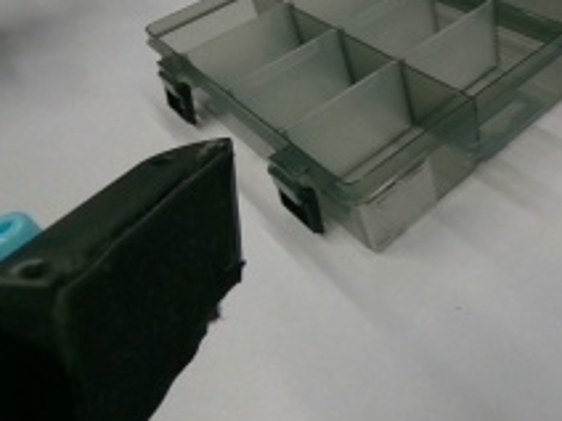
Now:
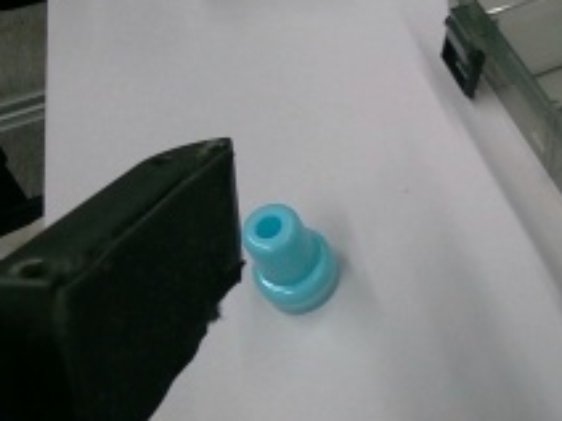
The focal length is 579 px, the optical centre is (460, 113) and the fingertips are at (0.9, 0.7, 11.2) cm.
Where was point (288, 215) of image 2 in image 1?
[20, 217]
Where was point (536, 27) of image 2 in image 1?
[226, 56]
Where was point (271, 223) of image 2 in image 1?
[3, 224]
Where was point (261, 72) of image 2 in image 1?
[16, 163]
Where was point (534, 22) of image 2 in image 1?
[223, 53]
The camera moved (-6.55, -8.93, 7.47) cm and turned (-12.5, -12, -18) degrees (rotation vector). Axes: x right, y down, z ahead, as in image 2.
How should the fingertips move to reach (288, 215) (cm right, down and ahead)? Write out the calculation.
Same point in image 1: (20, 217)
Lens distortion: small
Without the rotation = (20, 217) rotated by (12.5, 12, 18) degrees = (193, -21)
Disparity in y = -21 - 215 = -236 px
Pixels from centre = -21 - 113 = -134 px
Depth = (focal length * move down - pixels from centre * move ahead) / disparity = (579 * (-8.93) - (-134) * 7.47) / (-236) = (-5170.47 - (-1000.98)) / (-236) = -4169.49 / (-236) = 17.7 cm
Right of the camera = (x - centre x) * depth / focal length = (288 - 460) * 17.7 / 579 = -5.3 cm
Down from the camera = (y - centre y) * depth / focal length = (215 - 113) * 17.7 / 579 = 3.1 cm
From the fingertips = (right, down, depth) - fingertips = (-5.3, 3.1, 17.7) - (0.9, 0.7, 11.2) = (-6.2, 2.4, 6.5) cm
Would the fingertips close on that exact spot? no
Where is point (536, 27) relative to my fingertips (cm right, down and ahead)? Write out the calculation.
Same point in image 1: (226, 56)
Lens distortion: small
Without the rotation = (226, 56) rotated by (12.5, 12, 18) degrees = (395, -120)
Disparity in y = -120 - 27 = -147 px
Pixels from centre = -120 - 113 = -233 px
Depth = (focal length * move down - pixels from centre * move ahead) / disparity = (579 * (-8.93) - (-233) * 7.47) / (-147) = (-5170.47 - (-1740.51)) / (-147) = -3429.96 / (-147) = 23.3 cm
Right of the camera = (x - centre x) * depth / focal length = (536 - 460) * 23.3 / 579 = 3.1 cm
Down from the camera = (y - centre y) * depth / focal length = (27 - 113) * 23.3 / 579 = -3.5 cm
From the fingertips = (right, down, depth) - fingertips = (3.1, -3.5, 23.3) - (0.9, 0.7, 11.2) = (2.2, -4.2, 12.1) cm
Would the fingertips close on that exact spot? no
